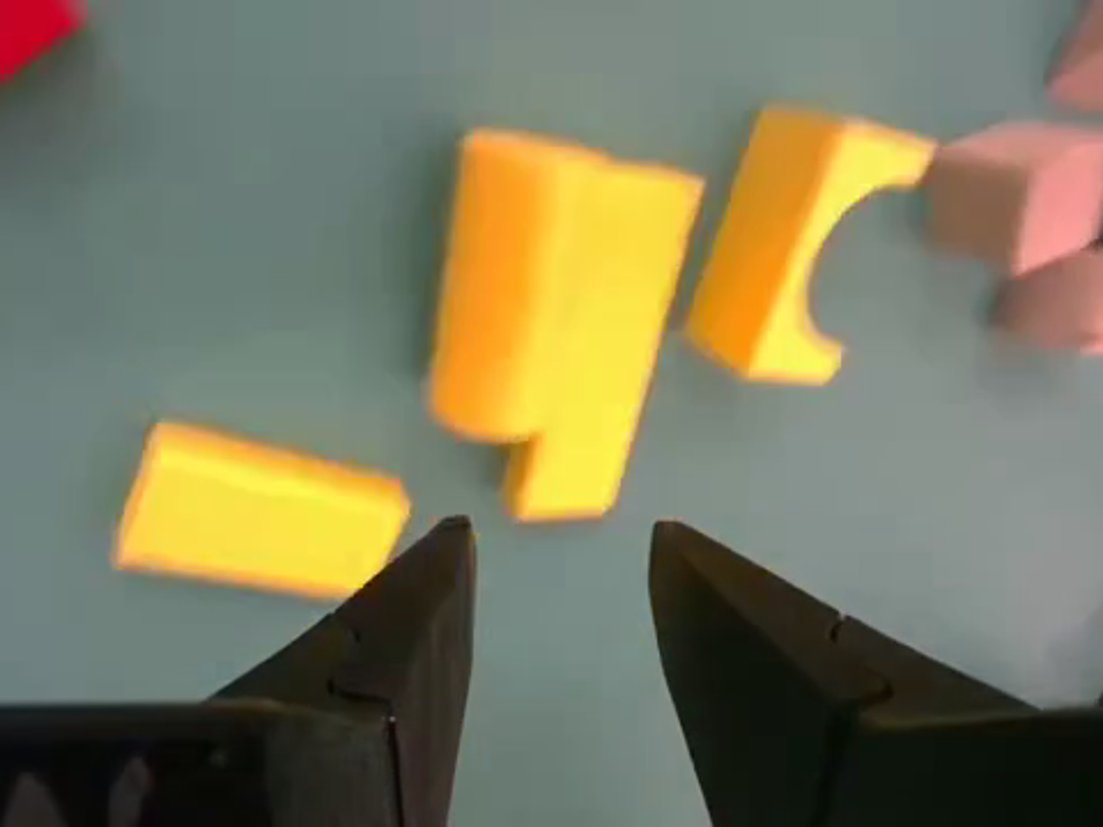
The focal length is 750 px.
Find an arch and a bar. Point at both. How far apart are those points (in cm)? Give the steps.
Arch: pixel (793, 242), depth ≈ 16.6 cm
Bar: pixel (253, 506), depth ≈ 16.7 cm
Difference across the image ≈ 13.5 cm
Depth difference = 16.7 - 16.6 = 0.1 cm
Distance = √(difference across the image² + depth difference²) = √(13.5² + 0.1²) = 13.5 cm
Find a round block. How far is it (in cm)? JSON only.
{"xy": [497, 311], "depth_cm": 14.9}
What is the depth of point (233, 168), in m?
0.145
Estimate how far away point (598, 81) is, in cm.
16.2
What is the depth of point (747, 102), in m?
0.178
